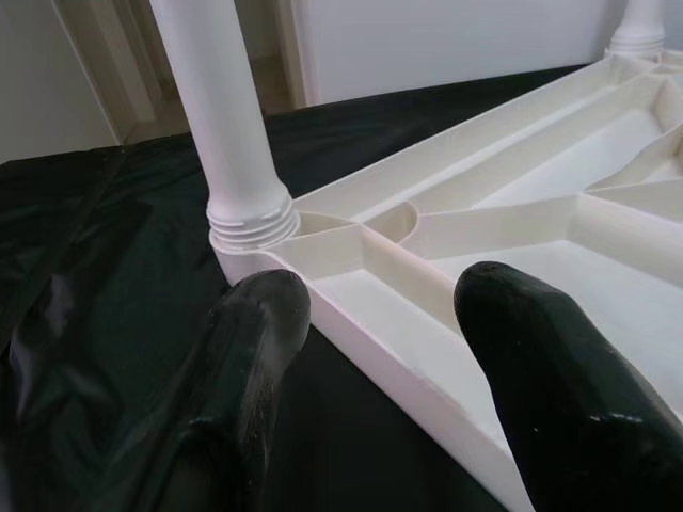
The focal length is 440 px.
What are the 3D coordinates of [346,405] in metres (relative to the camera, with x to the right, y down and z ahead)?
(0.000, 0.060, 0.179)

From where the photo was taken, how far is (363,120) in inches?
17.27

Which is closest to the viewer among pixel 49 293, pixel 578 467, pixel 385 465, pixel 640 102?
pixel 578 467

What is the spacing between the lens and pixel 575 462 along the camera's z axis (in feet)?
0.197

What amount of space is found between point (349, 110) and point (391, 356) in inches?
14.07

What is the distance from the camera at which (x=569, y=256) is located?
23.5 centimetres

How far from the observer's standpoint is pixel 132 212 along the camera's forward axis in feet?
1.154

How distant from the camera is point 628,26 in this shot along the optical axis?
0.476 m

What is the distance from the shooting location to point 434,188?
0.266 metres

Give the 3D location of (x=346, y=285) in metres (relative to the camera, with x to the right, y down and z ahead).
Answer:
(0.000, 0.014, 0.230)

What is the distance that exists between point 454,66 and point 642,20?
0.205m

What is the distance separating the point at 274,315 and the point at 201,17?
149 millimetres

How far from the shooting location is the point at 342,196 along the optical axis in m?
0.267

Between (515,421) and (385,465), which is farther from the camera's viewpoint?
(385,465)

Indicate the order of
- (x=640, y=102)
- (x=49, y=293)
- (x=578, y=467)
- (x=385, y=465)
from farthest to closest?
(x=640, y=102) → (x=49, y=293) → (x=385, y=465) → (x=578, y=467)

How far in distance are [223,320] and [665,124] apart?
41.6 centimetres

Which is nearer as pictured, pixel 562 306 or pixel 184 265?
pixel 562 306

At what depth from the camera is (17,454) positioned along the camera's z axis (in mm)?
183

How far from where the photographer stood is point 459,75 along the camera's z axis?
0.501 meters

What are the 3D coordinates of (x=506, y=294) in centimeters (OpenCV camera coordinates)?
(3.0, 0.7, 8.0)

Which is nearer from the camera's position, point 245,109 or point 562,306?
point 562,306

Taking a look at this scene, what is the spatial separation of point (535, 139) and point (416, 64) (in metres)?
0.226

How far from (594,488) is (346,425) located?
12.3cm
